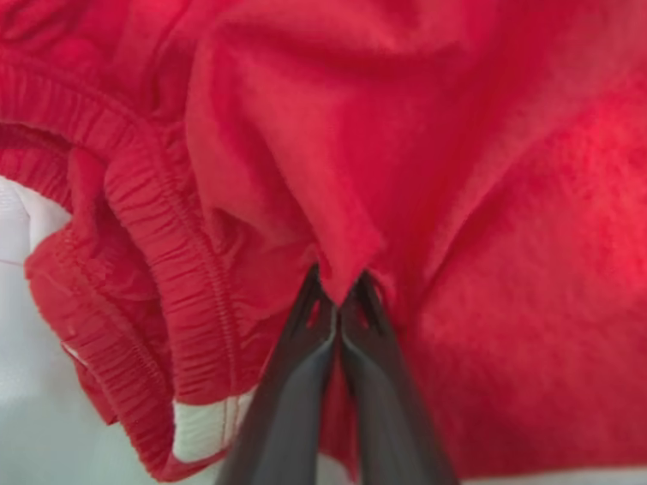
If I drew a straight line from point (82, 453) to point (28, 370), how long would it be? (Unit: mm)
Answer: About 34 millimeters apart.
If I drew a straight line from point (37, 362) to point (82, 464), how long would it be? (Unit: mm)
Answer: About 38 millimeters apart.
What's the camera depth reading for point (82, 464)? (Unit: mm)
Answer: Somewhere near 138 millimeters.
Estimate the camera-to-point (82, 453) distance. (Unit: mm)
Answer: Close to 139 millimeters.
